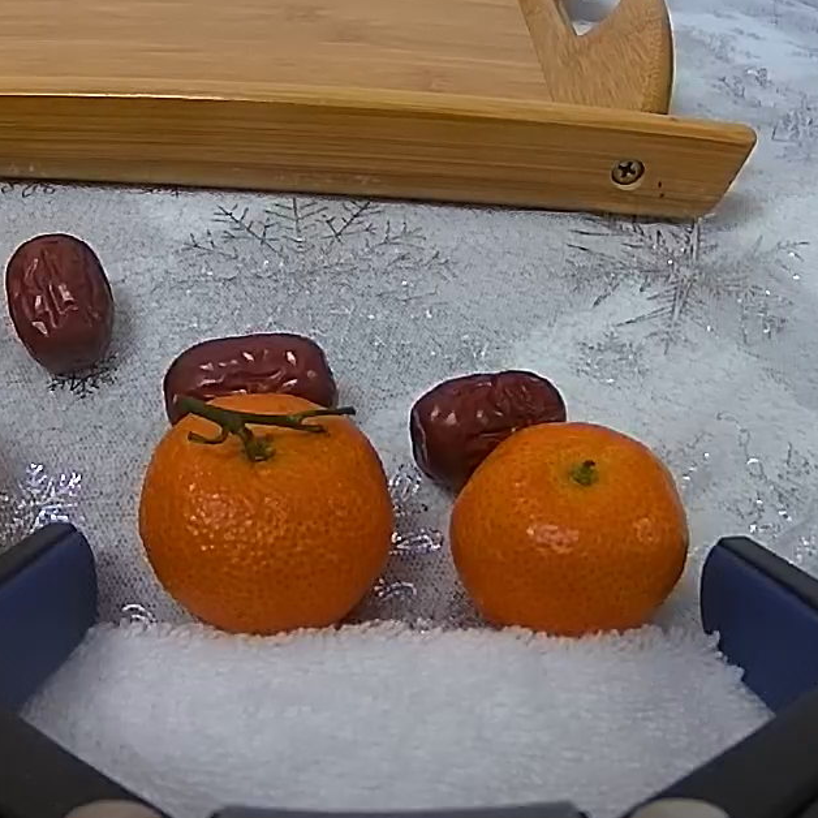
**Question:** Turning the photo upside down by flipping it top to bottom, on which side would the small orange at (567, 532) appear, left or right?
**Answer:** Right.

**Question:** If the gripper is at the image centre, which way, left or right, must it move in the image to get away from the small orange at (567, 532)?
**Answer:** Left.

